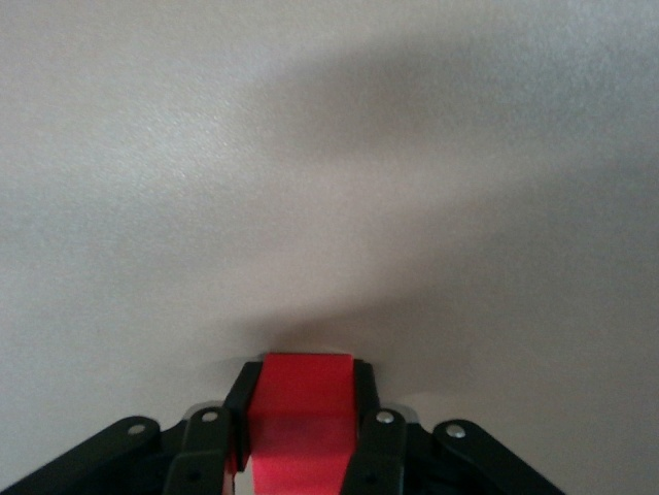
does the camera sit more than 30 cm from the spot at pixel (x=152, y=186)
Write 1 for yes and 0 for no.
0
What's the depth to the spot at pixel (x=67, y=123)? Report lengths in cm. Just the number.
12.9
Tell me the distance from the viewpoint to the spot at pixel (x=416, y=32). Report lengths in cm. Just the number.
11.6
